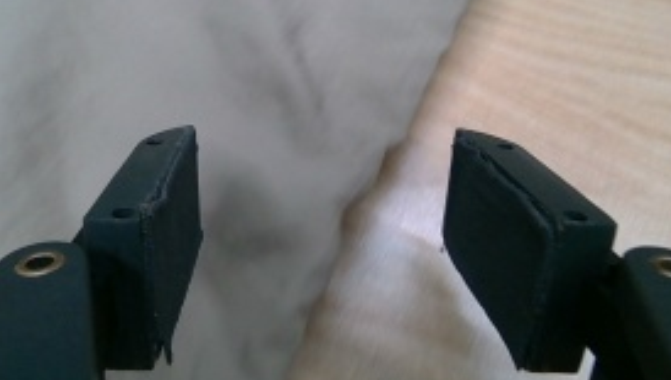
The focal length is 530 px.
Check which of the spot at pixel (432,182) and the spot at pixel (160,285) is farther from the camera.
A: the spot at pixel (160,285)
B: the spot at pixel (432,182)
B
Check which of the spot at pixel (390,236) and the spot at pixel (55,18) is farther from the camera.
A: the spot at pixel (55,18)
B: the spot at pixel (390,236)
A
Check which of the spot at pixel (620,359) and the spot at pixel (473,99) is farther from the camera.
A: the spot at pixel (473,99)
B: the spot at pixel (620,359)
A
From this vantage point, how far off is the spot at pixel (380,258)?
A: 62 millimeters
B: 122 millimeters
B
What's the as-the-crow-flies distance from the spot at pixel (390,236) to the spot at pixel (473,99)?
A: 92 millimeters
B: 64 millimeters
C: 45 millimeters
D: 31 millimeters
C
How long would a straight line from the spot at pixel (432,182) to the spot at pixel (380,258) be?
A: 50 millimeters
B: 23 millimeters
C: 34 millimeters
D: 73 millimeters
B
